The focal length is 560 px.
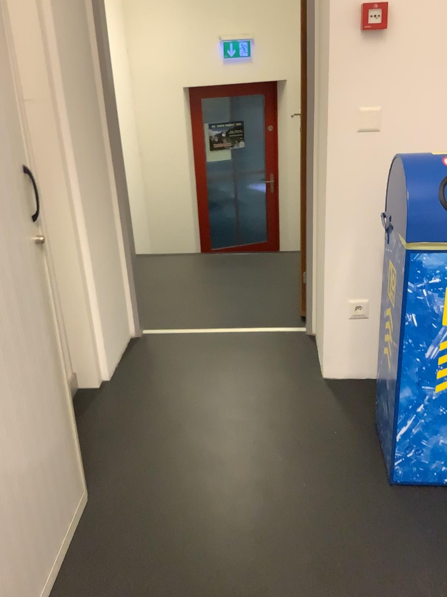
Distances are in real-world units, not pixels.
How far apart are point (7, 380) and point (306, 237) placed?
167 cm

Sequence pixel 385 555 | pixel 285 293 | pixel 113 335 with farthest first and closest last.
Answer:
pixel 285 293 → pixel 113 335 → pixel 385 555

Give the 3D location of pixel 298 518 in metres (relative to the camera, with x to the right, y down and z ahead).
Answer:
(0.24, 0.71, 1.84)

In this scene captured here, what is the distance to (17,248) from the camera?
142 cm

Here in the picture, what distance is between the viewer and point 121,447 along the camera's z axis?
2229 mm

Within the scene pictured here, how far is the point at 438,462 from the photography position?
1.90 m

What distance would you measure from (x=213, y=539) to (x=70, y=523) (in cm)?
45

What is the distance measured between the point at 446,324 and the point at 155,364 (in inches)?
59.4

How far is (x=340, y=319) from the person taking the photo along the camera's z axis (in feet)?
8.24

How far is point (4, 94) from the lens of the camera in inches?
52.2

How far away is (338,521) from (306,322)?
48.7 inches

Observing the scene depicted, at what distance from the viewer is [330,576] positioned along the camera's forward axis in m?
1.64

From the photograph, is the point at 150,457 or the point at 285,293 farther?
the point at 285,293

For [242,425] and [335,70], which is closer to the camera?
[335,70]

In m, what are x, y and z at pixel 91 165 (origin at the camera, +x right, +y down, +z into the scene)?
(-0.57, -0.57, 2.44)

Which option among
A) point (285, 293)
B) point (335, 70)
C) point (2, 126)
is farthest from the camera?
point (285, 293)

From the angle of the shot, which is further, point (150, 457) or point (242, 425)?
point (242, 425)

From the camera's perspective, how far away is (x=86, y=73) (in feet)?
7.67

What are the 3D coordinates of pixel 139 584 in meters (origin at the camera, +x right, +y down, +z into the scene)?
(-0.24, 0.82, 1.66)

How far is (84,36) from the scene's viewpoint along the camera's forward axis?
2284 mm

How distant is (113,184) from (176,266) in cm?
141

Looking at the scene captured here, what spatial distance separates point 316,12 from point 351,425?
1567 mm

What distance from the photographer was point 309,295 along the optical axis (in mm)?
2754
